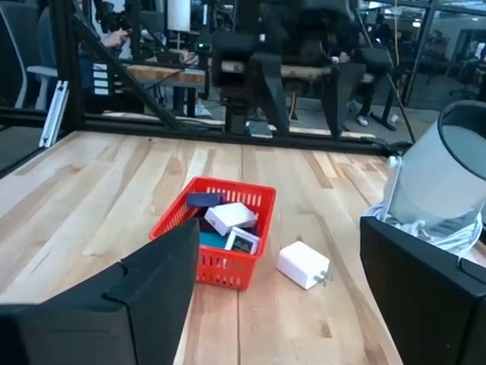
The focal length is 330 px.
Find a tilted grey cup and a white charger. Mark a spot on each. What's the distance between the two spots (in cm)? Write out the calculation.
Tilted grey cup: pixel (455, 166), depth ≈ 33.4 cm
White charger: pixel (302, 265), depth ≈ 35.1 cm
Offset across the image ≈ 18.6 cm
Depth offset = 35.1 − 33.4 = 1.7 cm
Distance = √(offset across the image² + depth offset²) = √(18.6² + 1.7²) = 18.7 cm
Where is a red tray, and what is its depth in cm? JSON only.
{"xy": [220, 235], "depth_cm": 38.8}
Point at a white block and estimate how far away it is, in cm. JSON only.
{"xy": [232, 217], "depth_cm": 38.8}
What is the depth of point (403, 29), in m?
3.957
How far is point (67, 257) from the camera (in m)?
0.360
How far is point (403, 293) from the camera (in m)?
0.081
